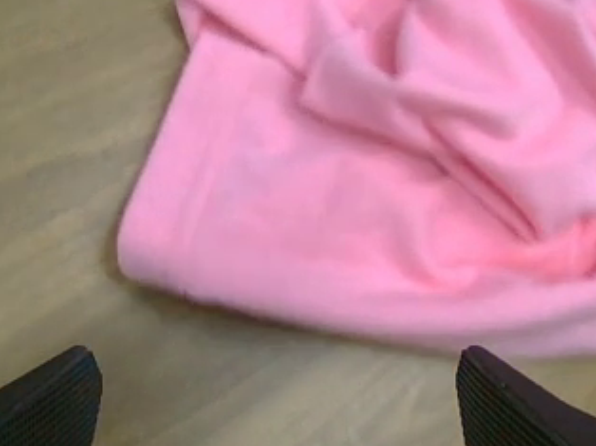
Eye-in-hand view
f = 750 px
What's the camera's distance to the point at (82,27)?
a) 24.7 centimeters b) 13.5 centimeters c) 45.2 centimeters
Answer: a
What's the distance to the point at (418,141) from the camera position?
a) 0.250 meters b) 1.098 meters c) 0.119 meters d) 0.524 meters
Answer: a
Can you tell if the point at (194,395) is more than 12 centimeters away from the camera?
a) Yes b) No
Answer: a
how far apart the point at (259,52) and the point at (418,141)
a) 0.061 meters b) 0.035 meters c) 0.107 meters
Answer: a
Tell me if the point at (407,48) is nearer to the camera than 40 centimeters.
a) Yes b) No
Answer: a
